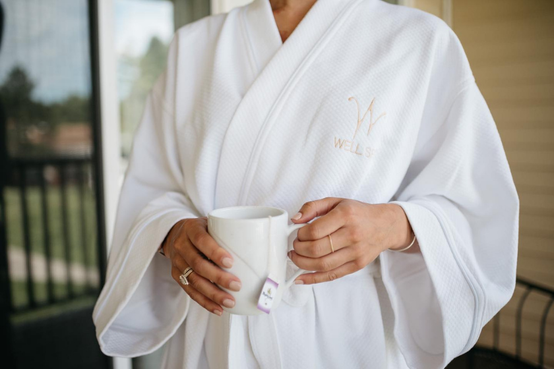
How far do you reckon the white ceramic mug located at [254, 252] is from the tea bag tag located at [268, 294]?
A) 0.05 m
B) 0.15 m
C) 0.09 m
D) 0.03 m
A
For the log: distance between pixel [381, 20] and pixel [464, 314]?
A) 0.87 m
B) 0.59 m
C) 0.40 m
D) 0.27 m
C
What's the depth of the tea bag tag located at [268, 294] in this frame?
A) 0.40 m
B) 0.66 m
B
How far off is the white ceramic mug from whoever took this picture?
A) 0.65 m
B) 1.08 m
A
